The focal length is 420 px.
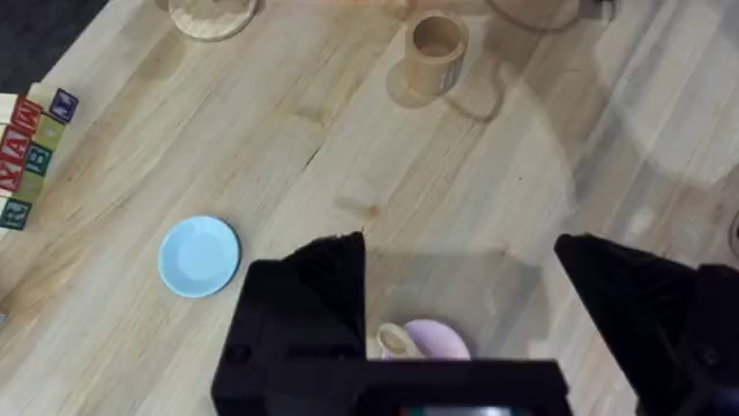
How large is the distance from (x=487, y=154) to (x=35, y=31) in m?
1.79

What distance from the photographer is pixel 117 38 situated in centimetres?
47.6

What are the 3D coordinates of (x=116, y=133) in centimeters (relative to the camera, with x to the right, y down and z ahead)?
(-26.8, -8.4, 45.0)

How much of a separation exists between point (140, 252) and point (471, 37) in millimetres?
408

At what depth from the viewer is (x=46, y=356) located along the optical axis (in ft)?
1.31

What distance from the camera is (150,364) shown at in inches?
15.48

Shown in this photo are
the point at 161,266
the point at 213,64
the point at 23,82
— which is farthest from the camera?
the point at 23,82

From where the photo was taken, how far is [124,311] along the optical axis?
406 mm

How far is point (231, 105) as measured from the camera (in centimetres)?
44.9

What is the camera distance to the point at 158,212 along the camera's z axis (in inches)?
16.80

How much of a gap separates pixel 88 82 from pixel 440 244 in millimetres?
422

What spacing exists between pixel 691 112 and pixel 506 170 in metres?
0.19

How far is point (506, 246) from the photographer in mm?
399

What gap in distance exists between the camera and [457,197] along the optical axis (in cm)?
41.2

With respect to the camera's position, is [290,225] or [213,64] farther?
[213,64]

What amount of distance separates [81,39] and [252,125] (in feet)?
0.76

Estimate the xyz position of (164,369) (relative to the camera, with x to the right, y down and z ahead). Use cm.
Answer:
(-18.8, 14.6, 39.2)

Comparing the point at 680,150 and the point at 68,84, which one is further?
the point at 68,84

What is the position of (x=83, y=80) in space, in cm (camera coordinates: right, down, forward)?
(-31.4, -14.6, 46.6)

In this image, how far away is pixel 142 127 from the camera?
1.474 feet

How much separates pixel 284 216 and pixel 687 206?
0.39m

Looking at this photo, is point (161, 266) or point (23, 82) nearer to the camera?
point (161, 266)

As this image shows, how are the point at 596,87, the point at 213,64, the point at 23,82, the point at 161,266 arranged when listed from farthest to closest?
the point at 23,82, the point at 213,64, the point at 596,87, the point at 161,266
